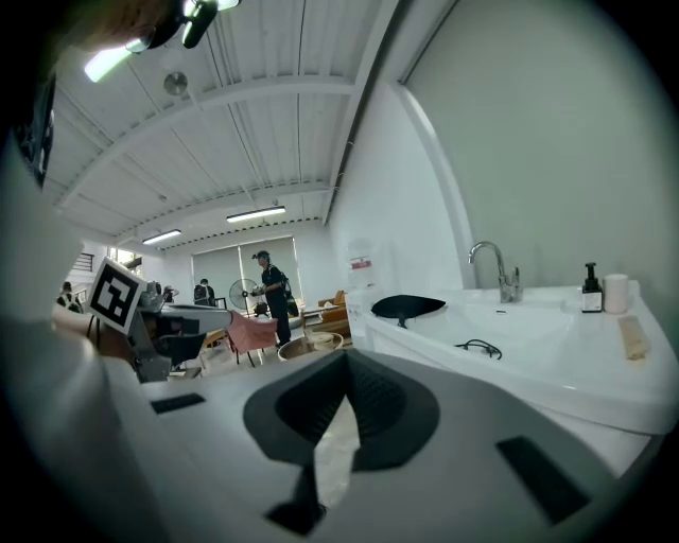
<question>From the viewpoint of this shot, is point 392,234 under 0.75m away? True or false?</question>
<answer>false</answer>
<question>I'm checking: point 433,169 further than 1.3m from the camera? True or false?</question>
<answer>false</answer>
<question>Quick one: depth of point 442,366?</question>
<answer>0.33m</answer>
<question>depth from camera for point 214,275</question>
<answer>3.86m</answer>
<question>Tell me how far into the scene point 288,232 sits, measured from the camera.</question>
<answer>4.30m</answer>
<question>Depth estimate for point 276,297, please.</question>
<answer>2.55m</answer>
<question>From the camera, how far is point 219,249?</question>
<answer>3.92m</answer>
